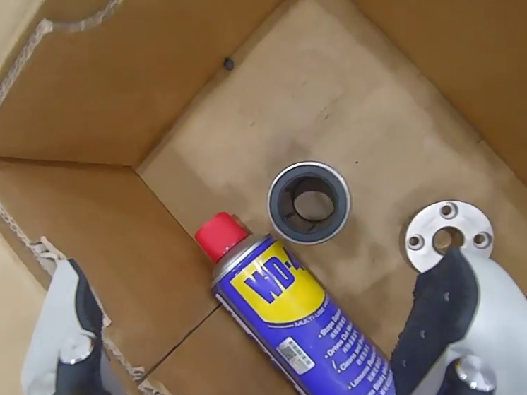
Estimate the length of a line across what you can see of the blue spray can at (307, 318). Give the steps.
Actual size ~ 6.1 cm
Edges: (267, 354), (332, 298)
Size in the image = sqrt((332 - 267)**2 + (354 - 298)**2) = 86 px
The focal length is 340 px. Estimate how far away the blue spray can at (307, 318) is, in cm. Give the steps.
Distance = focal length * actual size / size in the image = 340 * 6.1 / 86 = 24.1 cm
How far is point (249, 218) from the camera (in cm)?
29.0
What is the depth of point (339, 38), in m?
0.247
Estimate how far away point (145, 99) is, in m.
0.236
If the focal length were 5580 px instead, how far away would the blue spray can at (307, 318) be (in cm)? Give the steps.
Distance = focal length * actual size / size in the image = 5580 * 6.1 / 86 = 395.8 cm
